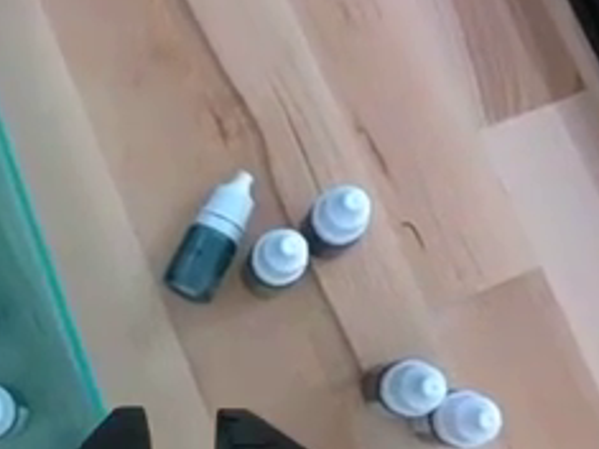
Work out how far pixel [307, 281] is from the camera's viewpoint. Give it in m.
0.307

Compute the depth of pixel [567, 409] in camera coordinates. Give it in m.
0.312

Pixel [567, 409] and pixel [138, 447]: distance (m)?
0.254

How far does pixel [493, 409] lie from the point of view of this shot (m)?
0.264

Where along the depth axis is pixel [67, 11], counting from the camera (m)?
0.315

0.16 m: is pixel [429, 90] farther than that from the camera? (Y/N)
Y

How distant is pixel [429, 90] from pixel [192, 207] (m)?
0.099

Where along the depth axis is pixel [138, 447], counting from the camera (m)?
0.087

